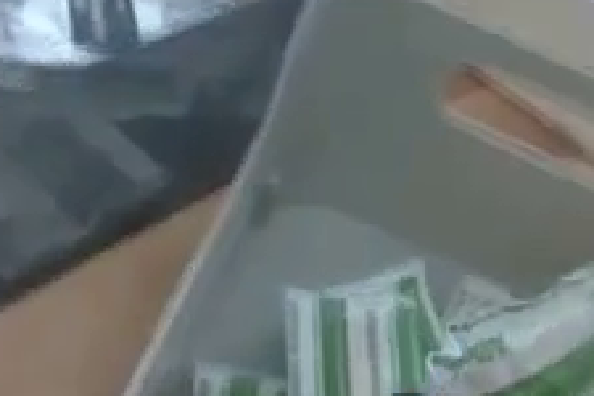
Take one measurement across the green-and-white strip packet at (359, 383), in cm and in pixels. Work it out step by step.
Physical span: about 3.3 cm
Edge pixels: (292, 385), (427, 382)
Span in the image = sqrt((427 - 292)^2 + (385 - 382)^2) = 135 px
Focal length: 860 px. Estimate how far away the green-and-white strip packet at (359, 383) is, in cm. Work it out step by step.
Depth = focal length * physical span / span in the image = 860 * 3.3 / 135 = 21.0 cm
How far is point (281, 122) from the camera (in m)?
0.216
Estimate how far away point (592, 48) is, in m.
0.296
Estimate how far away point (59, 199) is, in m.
0.231
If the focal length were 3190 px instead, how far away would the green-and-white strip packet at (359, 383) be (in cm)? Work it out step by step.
Depth = focal length * physical span / span in the image = 3190 * 3.3 / 135 = 78.0 cm
